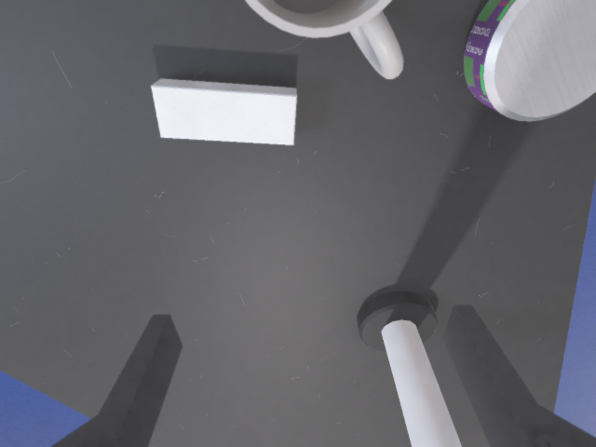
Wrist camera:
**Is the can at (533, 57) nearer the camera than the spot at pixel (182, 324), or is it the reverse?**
Going with the can at (533, 57).

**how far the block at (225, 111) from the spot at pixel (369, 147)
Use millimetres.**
Around 113 mm.

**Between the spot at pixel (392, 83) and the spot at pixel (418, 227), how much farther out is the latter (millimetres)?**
Looks like 77 mm.

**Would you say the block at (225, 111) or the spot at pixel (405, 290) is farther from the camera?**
The spot at pixel (405, 290) sits farther back.

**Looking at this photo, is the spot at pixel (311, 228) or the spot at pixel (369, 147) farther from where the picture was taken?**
The spot at pixel (311, 228) is the more distant one.

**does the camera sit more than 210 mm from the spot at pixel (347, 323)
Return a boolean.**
true

